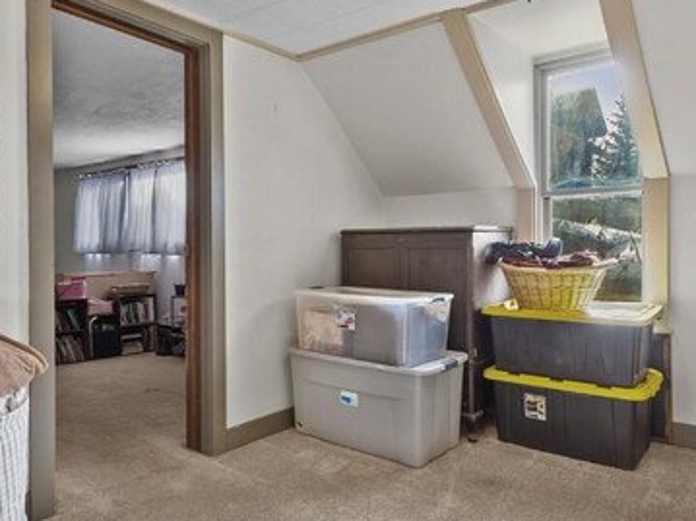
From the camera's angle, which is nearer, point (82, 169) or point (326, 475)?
point (326, 475)

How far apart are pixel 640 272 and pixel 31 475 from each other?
10.6ft

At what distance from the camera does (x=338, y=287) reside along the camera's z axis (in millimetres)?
3673

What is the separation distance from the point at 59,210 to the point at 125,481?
252 inches

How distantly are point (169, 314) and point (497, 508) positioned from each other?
4.73 metres

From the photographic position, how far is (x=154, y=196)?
6.61 metres

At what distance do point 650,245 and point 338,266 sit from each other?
181 centimetres

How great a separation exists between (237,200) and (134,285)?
3.81m

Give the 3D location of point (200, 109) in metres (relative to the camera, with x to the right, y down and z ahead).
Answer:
(-0.78, -0.80, 2.96)

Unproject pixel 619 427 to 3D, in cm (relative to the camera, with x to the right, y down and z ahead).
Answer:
(127, 79, 283)

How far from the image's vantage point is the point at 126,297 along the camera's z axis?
6.18m

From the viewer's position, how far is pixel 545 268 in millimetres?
3011

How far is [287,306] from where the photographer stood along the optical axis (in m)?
3.45

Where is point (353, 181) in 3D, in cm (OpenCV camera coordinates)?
(3, -55, 398)

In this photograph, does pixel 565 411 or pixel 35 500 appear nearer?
pixel 35 500

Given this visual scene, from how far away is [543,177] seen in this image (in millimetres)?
3726

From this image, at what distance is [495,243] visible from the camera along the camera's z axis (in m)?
3.50

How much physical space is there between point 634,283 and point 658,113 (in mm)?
999

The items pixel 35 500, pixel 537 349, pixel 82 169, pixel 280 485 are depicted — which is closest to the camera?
pixel 35 500

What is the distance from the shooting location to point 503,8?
289cm

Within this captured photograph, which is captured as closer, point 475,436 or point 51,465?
point 51,465

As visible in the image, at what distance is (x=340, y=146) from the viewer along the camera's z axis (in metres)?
3.86

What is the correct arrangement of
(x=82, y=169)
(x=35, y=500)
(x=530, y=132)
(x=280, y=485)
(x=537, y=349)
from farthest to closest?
(x=82, y=169) > (x=530, y=132) > (x=537, y=349) > (x=280, y=485) > (x=35, y=500)
